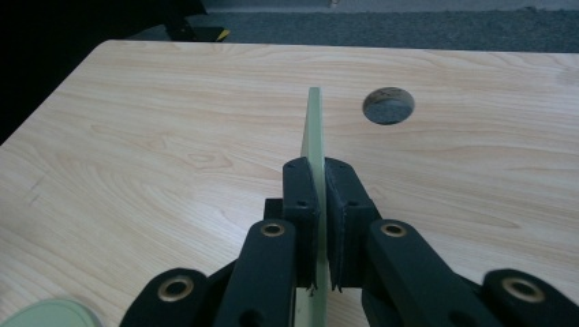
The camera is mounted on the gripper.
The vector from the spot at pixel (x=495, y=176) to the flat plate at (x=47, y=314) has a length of 40.0 centimetres.
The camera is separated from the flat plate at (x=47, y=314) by 26.4 centimetres.
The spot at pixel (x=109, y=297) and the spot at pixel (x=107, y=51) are 44.8 centimetres apart.
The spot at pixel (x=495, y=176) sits 23.1 centimetres from the camera.
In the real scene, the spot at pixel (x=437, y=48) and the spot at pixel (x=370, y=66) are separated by 93.6 centimetres, point to point.
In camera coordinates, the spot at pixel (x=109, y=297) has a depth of 26.8 centimetres.
